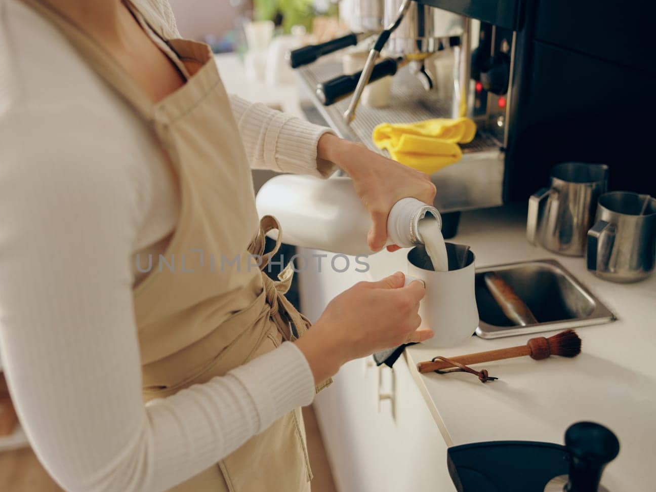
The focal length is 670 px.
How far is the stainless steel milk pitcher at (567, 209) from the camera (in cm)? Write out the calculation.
Edge pixels: (568, 162), (568, 256)
Actual size parallel to the image plane ≈ 15.5 cm
Size in pixels = 256 - 162 = 94 px
Distance = focal length × actual size / size in pixels = 670 × 15.5 / 94 = 110.5 cm
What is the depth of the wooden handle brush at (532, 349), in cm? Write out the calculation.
Edge pixels: (417, 363), (581, 345)
Actual size parallel to the image plane ≈ 21.7 cm
Size in pixels = √((581 - 417)² + (363 - 345)²) = 165 px
Distance = focal length × actual size / size in pixels = 670 × 21.7 / 165 = 88.1 cm
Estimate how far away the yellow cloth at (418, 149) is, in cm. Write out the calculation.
Edge pixels: (373, 141), (476, 132)
Actual size parallel to the image plane ≈ 18.1 cm
Size in pixels = √((476 - 373)² + (141 - 132)²) = 103 px
Distance = focal length × actual size / size in pixels = 670 × 18.1 / 103 = 117.7 cm
